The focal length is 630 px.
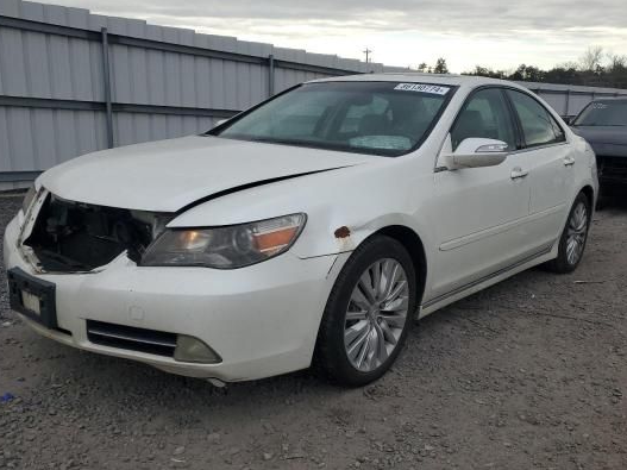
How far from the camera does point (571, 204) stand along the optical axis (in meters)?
5.19

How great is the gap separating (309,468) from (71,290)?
1249 millimetres

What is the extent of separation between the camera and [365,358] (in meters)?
3.19

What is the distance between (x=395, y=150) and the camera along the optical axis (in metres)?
3.52

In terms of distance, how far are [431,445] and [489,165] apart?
1737 millimetres

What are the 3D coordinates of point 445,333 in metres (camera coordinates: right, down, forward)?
(0.85, 0.64, 4.06)

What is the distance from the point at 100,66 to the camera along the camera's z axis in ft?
28.0

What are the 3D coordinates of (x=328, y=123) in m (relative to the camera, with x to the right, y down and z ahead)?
(0.10, -0.70, 3.97)

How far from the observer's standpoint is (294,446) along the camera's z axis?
271 centimetres

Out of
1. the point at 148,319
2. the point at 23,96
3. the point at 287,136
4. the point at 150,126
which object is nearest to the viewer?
the point at 148,319

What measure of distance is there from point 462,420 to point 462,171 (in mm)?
1460

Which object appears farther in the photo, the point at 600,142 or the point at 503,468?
the point at 600,142

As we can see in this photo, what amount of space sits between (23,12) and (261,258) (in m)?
6.66

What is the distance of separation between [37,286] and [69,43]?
6.31 metres

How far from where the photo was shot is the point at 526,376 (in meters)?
3.48

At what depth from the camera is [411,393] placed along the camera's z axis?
3237 millimetres

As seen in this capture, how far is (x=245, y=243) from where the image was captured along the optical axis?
103 inches

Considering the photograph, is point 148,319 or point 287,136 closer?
point 148,319

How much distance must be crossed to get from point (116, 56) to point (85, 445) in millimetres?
7125

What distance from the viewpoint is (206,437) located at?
2.75 m

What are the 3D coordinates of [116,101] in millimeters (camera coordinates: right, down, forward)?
(-2755, -1858, 8817)

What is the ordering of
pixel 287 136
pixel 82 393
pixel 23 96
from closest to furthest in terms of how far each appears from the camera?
1. pixel 82 393
2. pixel 287 136
3. pixel 23 96
